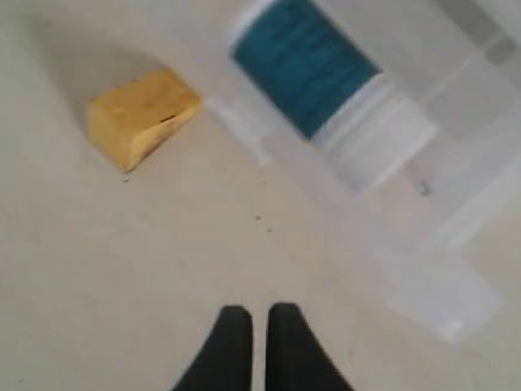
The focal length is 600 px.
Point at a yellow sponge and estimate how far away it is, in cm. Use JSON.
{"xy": [135, 115], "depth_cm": 34.1}
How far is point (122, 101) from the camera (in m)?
0.343
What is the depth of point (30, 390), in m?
0.351
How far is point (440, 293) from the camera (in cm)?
37.6
